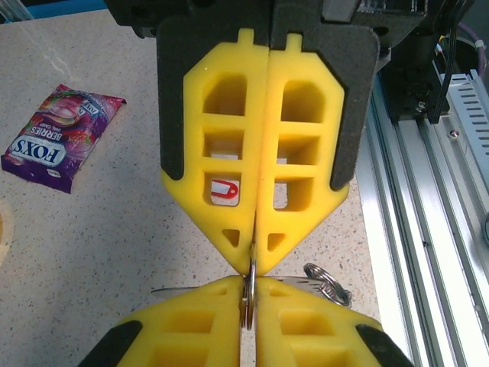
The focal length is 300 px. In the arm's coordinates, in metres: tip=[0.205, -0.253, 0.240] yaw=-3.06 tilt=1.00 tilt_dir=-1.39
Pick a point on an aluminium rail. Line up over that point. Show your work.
Aluminium rail: at (428, 229)
Where the gripper would land: (285, 332)
Error right in the image ≈ 0.155 m
Error up in the image ≈ 0.098 m
Image right, in the arm's axes = (cos(yaw), sin(yaw)) = (cos(-3.06), sin(-3.06)) = (-0.997, -0.082)
Image up, in the arm's axes = (-sin(yaw), cos(yaw)) = (0.082, -0.997)
Move = error right * image right + error up * image up = 0.155 * (-0.997, -0.082) + 0.098 * (0.082, -0.997) = (-0.146, -0.110) m
Target = tip + move = (0.205, -0.253) + (-0.146, -0.110) = (0.059, -0.363) m
Length of the move = sqrt((-0.146)^2 + (-0.110)^2) = 0.183 m
Lined up before moving (within 0.02 m)? 0.183 >= 0.02, so no
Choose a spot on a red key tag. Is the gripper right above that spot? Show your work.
Red key tag: at (223, 190)
Where the gripper would land: (285, 332)
Error right in the image ≈ -0.067 m
Error up in the image ≈ 0.157 m
Image right, in the arm's axes = (cos(yaw), sin(yaw)) = (cos(-3.06), sin(-3.06)) = (-0.997, -0.082)
Image up, in the arm's axes = (-sin(yaw), cos(yaw)) = (0.082, -0.997)
Move = error right * image right + error up * image up = -0.067 * (-0.997, -0.082) + 0.157 * (0.082, -0.997) = (0.080, -0.151) m
Target = tip + move = (0.205, -0.253) + (0.080, -0.151) = (0.285, -0.404) m
Length of the move = sqrt(0.080^2 + (-0.151)^2) = 0.171 m
Lined up (within 0.02 m)? 0.171 >= 0.02, so no
